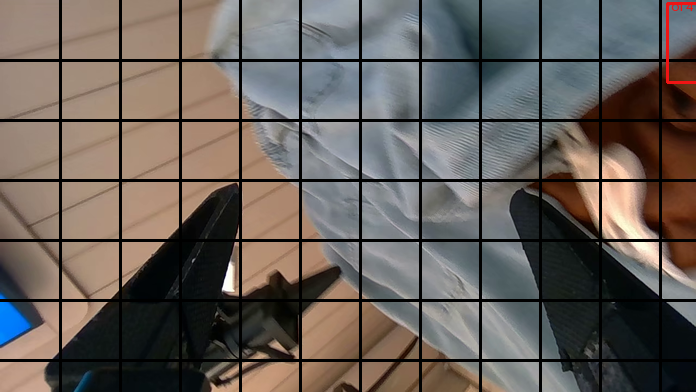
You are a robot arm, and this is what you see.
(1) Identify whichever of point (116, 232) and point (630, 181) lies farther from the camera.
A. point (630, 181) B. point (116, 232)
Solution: B
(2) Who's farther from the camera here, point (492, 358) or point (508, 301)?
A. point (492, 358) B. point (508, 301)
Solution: A
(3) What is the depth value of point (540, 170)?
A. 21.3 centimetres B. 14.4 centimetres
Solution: A
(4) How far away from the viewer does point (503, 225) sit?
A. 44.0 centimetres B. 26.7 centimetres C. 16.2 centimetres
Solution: B
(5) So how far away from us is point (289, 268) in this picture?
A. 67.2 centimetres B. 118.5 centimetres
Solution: B
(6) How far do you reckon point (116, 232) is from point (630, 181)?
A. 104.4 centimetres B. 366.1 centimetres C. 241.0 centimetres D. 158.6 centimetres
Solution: A
